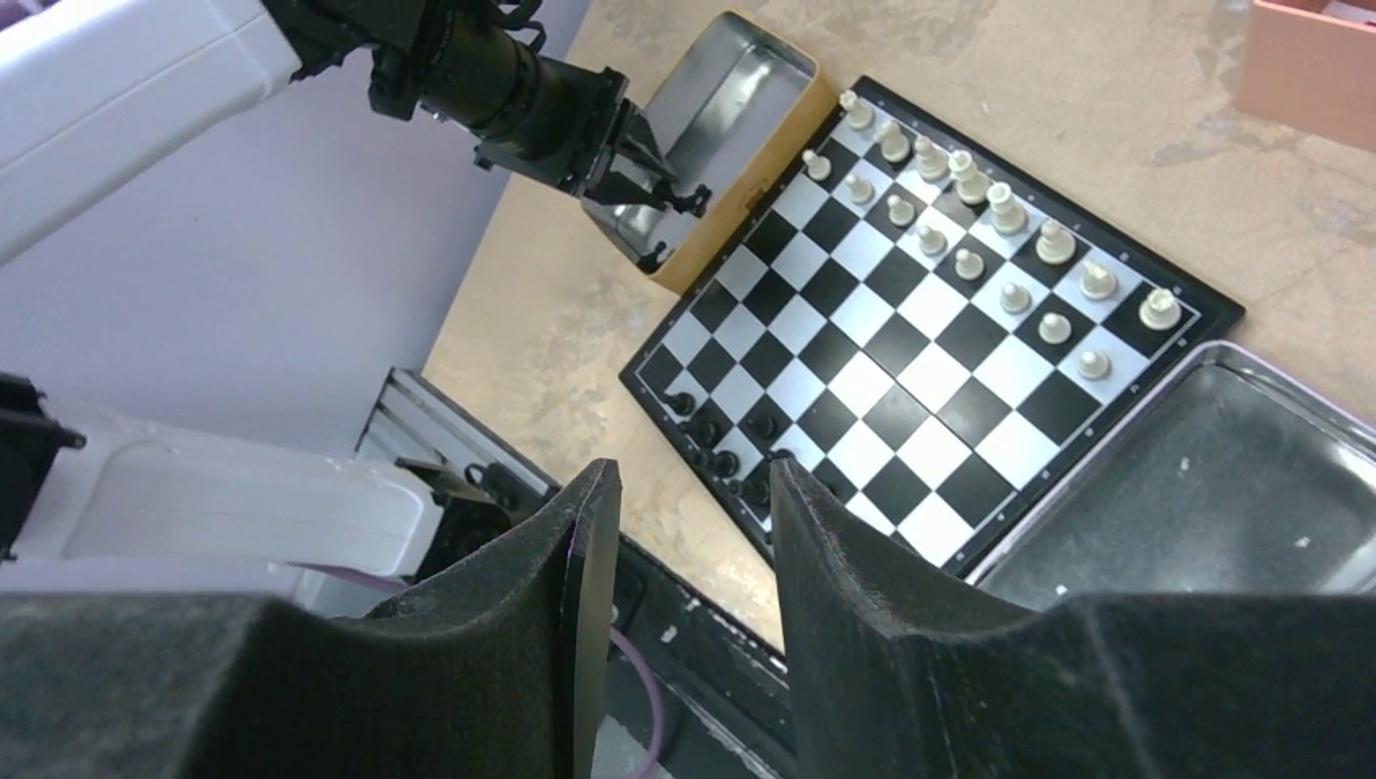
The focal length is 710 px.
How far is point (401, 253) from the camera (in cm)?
69.1
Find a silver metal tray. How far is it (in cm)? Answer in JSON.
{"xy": [1216, 502], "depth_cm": 35.0}
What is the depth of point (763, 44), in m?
0.547
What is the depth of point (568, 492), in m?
0.120
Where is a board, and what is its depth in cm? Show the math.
Pixel: (833, 336)
Opposite edges: (748, 222), (1060, 478)
Size in the image = √((1060 − 748)² + (478 − 222)²) = 404 px
Physical size ≈ 27.0 cm
Distance from the camera = focal length × physical size / size in the image = 710 × 27.0 / 404 = 47.5 cm
